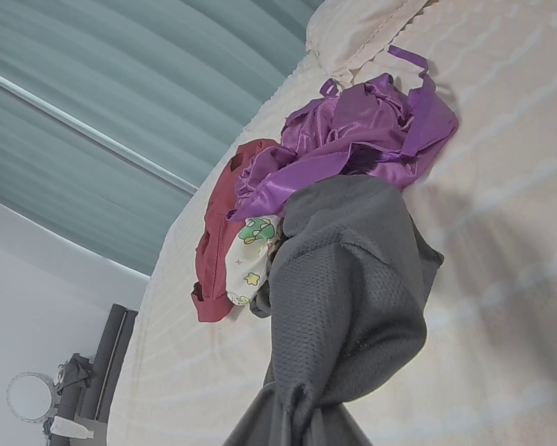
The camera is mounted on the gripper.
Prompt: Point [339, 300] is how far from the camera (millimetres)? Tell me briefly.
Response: The depth is 89 millimeters.

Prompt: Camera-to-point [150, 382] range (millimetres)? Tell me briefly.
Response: I'd say 723 millimeters.

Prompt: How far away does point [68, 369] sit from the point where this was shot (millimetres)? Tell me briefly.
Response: Roughly 1854 millimeters.

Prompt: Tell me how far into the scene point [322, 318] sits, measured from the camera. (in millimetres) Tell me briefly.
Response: About 84 millimeters from the camera.

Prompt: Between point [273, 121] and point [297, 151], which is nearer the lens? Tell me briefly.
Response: point [297, 151]

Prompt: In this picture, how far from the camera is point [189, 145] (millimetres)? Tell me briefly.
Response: Roughly 1775 millimeters from the viewpoint.

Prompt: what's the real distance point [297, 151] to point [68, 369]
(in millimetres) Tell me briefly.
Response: The distance is about 2808 millimeters.

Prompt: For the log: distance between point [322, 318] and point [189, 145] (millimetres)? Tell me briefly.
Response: My estimate is 1888 millimeters.

